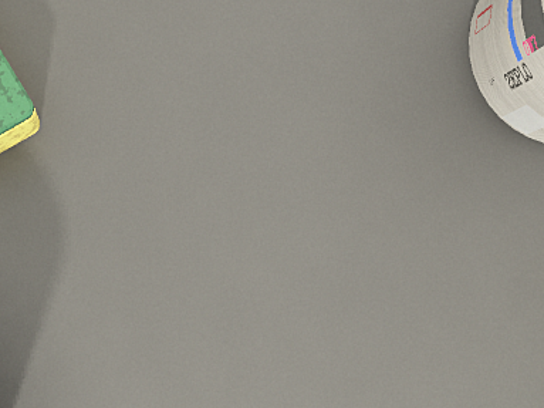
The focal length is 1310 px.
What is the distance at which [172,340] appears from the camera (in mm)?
440

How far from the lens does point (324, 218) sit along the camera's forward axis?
0.450 metres

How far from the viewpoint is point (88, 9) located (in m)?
0.446

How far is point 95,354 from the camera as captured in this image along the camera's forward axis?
43.7cm

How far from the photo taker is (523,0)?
1.291 feet

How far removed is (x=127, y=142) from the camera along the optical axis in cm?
44.4

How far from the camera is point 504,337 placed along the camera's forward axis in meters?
0.454
